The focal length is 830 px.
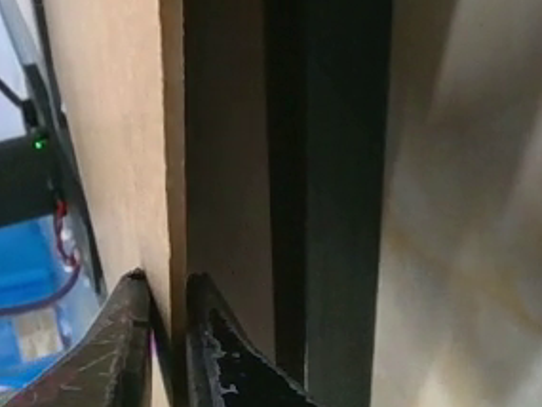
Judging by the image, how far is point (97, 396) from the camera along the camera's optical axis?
89mm

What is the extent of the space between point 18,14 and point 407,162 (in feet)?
1.954

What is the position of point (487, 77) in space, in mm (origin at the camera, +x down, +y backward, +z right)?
(-16, -108, 27)

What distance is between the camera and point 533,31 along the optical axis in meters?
0.097

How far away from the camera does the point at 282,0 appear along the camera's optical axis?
136 millimetres

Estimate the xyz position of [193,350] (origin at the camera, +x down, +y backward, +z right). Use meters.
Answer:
(0.020, -0.112, -0.011)

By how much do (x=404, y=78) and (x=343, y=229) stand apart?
34mm

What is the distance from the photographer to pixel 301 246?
0.159 meters

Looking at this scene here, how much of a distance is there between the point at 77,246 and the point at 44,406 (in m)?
0.532

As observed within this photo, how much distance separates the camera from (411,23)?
0.398 feet

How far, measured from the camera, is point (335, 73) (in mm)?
134

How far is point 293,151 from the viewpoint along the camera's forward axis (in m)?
0.150

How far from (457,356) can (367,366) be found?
3.7 centimetres

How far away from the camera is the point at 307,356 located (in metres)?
0.173

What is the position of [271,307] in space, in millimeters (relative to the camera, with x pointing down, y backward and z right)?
(22, -179, -1)

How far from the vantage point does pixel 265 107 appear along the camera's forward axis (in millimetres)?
153
